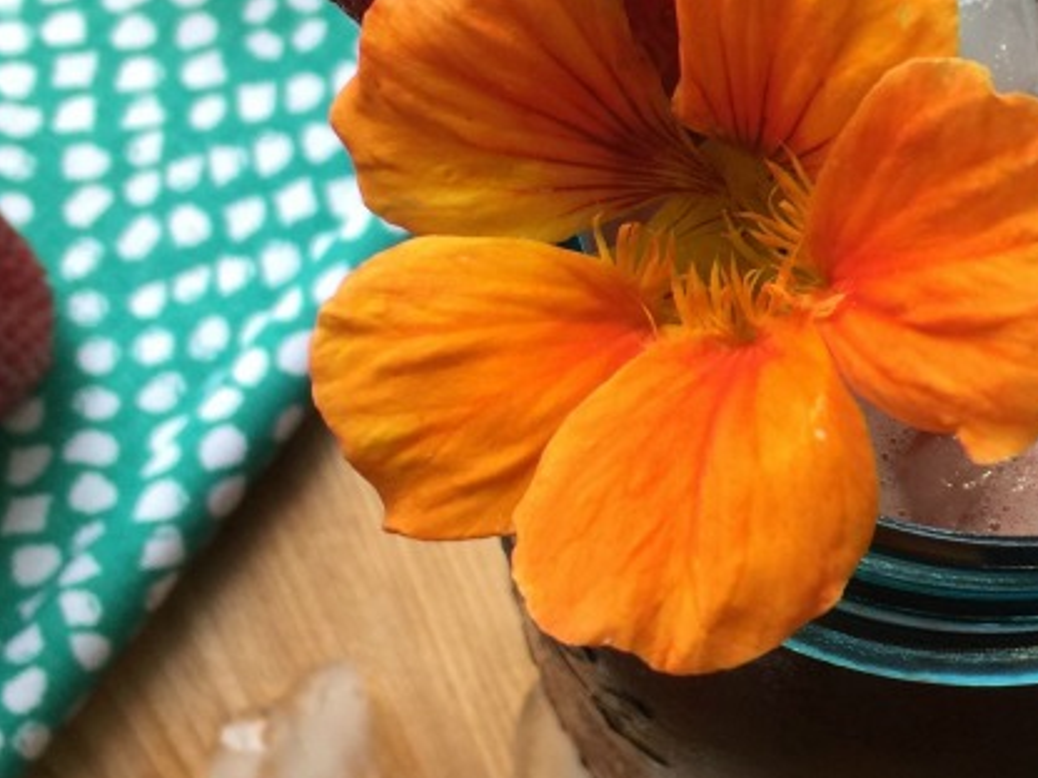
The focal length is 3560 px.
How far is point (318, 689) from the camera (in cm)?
37.5
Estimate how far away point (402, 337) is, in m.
0.244
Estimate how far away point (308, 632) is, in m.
0.380
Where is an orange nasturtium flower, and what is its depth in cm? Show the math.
Location: (697, 263)
Opposite edges: (345, 442), (1034, 98)
Size in the image = sqrt((1034 - 345)^2 + (442 - 98)^2) = 770 px
Actual size ≈ 5.3 cm
Distance = focal length * actual size / size in the image = 3560 * 5.3 / 770 = 24.5 cm
